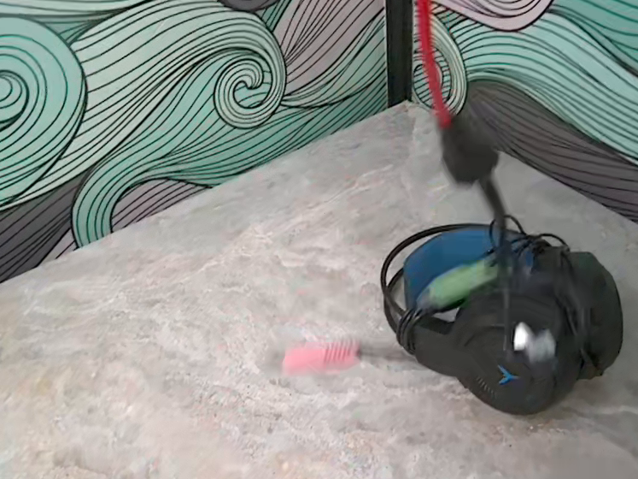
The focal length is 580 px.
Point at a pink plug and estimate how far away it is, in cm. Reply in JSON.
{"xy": [331, 357], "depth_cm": 54.3}
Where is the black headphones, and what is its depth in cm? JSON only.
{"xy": [530, 335], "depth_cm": 43.4}
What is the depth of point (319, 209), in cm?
72.4
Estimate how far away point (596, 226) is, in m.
0.655
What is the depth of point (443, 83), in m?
0.883
